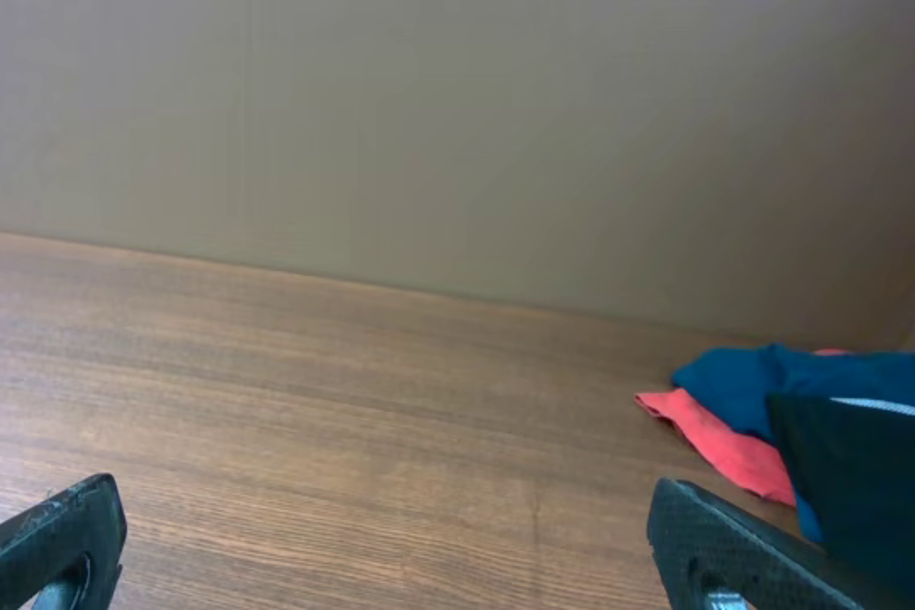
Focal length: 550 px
If this photo were flipped vertically, which side would the black garment seen at <865, 454> be on, left or right?
Answer: right
Scanning the photo from its right edge to its left, does the centre come after or before the blue garment seen at <732, 375>?
Answer: after
Laying a cloth over one half of the frame, left or right, which half leaves the part of the blue garment seen at <732, 375> uncovered?
Answer: left
